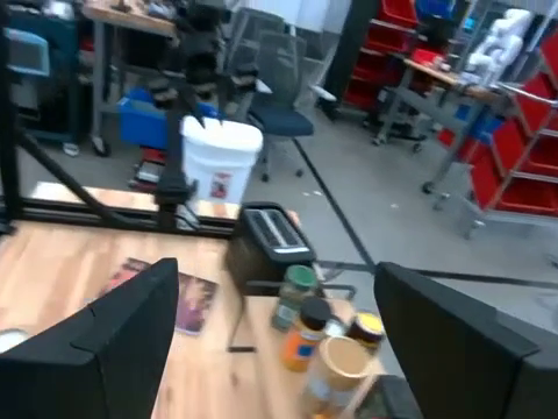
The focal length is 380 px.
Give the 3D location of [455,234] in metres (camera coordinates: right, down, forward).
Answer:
(1.389, 0.200, 3.123)

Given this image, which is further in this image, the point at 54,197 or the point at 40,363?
the point at 54,197

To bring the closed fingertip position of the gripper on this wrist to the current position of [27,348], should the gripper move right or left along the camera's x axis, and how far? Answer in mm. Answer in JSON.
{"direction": "left", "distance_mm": 40}

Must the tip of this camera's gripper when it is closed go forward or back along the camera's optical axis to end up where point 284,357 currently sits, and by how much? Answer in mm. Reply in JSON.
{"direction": "forward", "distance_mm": 435}

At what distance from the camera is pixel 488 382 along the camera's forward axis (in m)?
0.07

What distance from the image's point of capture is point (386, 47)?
4.50m

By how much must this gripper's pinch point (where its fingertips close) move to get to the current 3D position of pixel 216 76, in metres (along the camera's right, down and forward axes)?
(-0.103, -0.237, 0.500)

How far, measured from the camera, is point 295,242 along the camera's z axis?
0.80 m

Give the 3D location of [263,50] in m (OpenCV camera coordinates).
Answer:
(-0.140, -1.325, 3.147)

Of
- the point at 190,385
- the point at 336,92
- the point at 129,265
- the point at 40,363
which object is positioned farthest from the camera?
the point at 336,92

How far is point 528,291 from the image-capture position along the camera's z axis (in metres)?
2.69

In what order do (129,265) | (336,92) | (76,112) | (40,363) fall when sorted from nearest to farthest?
(40,363) → (129,265) → (76,112) → (336,92)

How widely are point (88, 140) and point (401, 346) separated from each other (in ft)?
10.17

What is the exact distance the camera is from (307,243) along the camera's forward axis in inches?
31.98

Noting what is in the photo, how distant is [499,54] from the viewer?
3.11 m

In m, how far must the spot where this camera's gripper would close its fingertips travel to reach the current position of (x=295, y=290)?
0.46

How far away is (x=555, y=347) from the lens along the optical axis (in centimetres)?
6.5

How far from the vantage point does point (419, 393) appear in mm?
88

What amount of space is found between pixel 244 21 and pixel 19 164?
110.83 inches

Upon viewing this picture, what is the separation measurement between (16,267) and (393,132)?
178.02 inches

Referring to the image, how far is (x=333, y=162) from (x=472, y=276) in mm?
1624

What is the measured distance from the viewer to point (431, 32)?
430.9cm

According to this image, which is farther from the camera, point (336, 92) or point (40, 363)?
point (336, 92)

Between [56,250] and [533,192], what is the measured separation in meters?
3.36

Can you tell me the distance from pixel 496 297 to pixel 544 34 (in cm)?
196.7

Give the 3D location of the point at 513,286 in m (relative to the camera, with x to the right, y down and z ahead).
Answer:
(1.579, 0.526, 2.687)

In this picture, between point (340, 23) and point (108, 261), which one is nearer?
point (108, 261)
